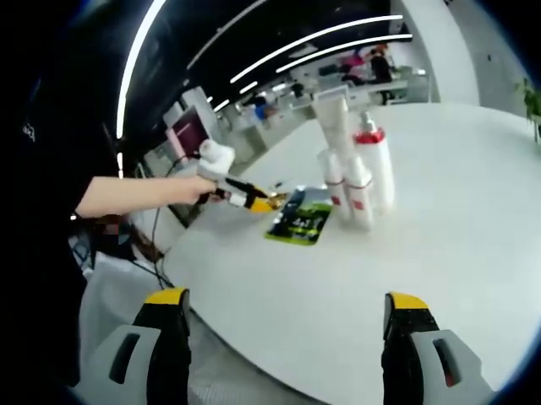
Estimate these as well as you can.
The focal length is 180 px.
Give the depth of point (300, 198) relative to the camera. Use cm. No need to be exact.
38 cm.

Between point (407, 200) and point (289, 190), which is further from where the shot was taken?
Point (289, 190).

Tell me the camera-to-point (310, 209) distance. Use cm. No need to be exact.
34 cm.

